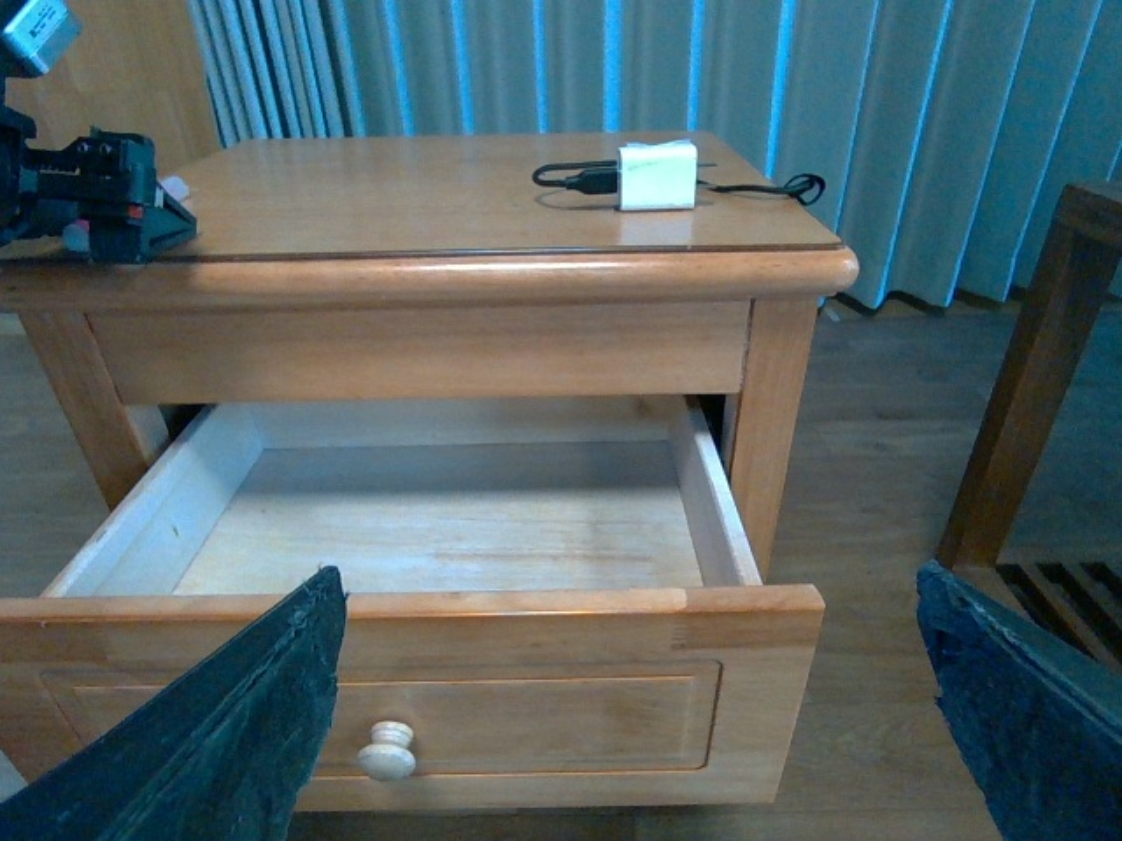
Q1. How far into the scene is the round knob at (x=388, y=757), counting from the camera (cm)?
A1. ~29.2 cm

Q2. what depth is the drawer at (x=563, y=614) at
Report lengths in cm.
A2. ~27.5 cm

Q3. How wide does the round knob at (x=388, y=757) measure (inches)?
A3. ~0.8 in

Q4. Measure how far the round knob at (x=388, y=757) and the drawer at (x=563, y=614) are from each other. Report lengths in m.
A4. ~0.100 m

